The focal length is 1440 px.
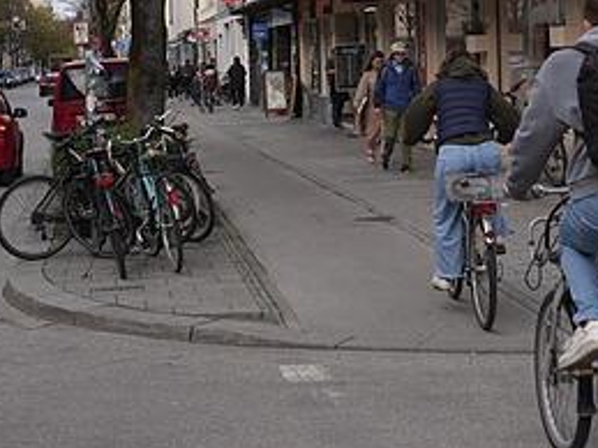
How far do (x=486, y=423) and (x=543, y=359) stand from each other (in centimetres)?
68

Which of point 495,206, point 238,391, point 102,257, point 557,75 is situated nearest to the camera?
point 557,75

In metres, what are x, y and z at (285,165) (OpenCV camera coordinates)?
(-0.21, -0.90, 21.84)

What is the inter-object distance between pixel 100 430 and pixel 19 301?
12.1 ft

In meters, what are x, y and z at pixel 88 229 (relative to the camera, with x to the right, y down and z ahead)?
(-1.73, 0.05, 11.82)

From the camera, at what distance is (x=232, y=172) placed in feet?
68.6

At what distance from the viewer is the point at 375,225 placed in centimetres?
1370

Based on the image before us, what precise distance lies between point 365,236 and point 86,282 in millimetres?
3294

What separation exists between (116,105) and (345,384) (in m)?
16.8

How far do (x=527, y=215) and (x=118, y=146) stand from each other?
446 cm

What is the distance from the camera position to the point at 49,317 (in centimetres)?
937

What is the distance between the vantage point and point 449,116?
870 cm

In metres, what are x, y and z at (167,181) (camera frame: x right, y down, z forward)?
(-1.07, -0.35, 11.65)

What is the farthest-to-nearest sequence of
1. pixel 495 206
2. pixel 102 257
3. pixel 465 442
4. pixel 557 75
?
pixel 102 257 → pixel 495 206 → pixel 465 442 → pixel 557 75

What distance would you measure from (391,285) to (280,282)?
0.82m

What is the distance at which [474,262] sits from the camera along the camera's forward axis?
339 inches

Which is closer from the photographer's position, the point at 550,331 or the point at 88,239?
the point at 550,331

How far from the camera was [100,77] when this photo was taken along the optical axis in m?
16.7

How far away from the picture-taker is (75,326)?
908cm

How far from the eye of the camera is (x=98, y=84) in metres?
16.6

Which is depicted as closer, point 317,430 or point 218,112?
point 317,430

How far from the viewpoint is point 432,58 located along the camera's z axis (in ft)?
80.5

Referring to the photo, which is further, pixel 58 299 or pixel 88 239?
pixel 88 239
